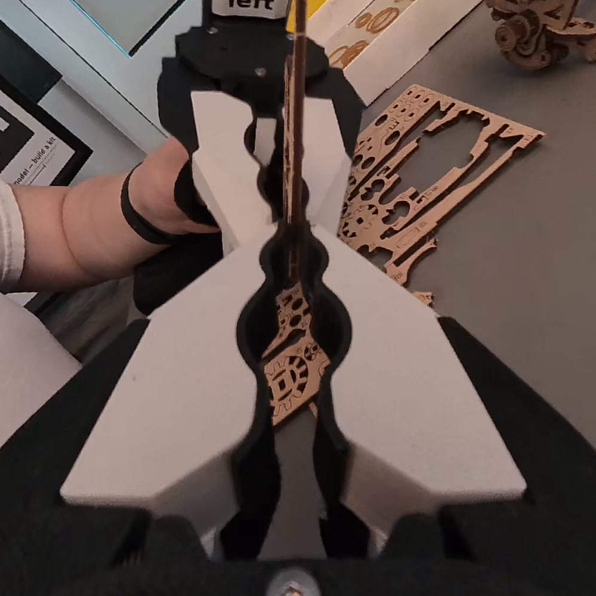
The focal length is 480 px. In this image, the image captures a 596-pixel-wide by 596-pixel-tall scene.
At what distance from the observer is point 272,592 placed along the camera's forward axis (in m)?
0.05

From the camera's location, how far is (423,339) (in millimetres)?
90

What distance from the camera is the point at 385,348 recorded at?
0.291ft

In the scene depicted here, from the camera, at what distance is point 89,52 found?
2.49 metres

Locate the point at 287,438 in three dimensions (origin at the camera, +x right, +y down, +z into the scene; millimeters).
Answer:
(-4, 59, 214)

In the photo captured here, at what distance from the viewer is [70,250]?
1.375 ft

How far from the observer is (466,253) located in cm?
20.3

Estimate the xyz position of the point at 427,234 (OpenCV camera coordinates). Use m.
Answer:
(0.060, -0.031, 0.219)

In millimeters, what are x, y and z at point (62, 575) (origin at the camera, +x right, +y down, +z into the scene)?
(-27, 32, 59)

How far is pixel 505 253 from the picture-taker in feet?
0.62

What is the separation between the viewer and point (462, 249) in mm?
206

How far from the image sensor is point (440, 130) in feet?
0.87
